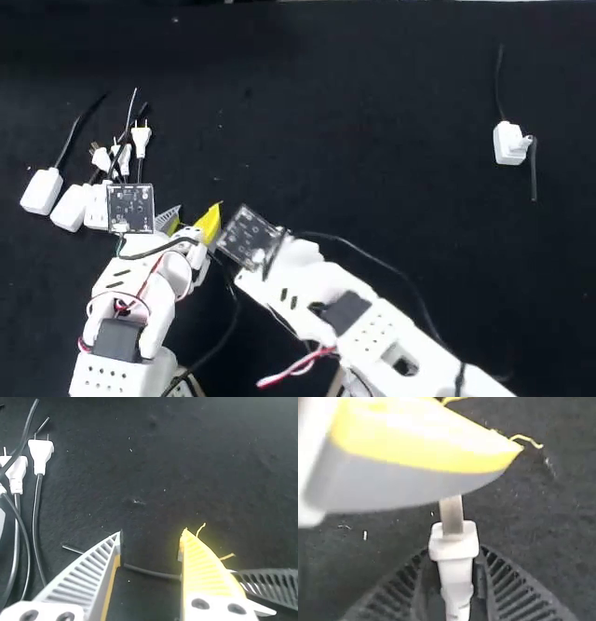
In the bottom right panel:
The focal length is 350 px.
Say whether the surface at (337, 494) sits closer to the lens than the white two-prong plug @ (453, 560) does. Yes.
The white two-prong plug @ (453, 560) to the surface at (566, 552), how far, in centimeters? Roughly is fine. Around 10 cm.
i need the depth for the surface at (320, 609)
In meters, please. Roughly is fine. Around 0.17 m.
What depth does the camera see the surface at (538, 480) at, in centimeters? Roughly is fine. Around 21 cm.
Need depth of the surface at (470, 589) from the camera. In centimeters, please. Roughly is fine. Around 12 cm.
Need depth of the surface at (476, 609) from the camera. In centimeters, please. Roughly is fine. Around 17 cm.
